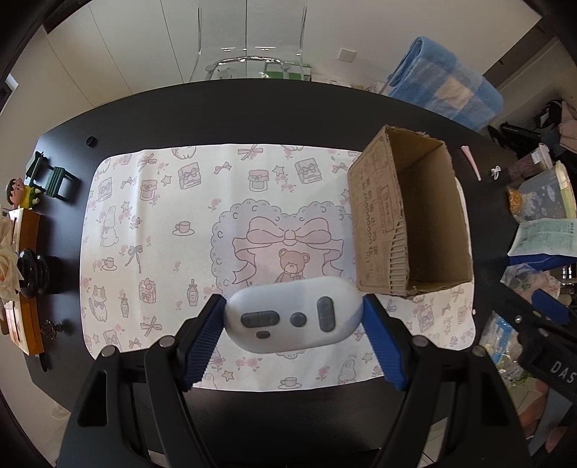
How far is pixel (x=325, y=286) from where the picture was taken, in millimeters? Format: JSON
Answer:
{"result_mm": 108}
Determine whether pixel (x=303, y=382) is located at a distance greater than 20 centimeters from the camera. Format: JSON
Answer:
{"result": true}
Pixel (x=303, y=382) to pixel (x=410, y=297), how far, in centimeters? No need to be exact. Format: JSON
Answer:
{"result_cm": 21}
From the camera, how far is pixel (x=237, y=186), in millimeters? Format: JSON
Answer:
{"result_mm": 323}
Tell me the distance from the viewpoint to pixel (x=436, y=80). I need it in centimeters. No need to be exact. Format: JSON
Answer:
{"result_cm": 45}
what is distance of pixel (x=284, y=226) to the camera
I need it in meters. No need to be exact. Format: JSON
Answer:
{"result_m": 0.32}
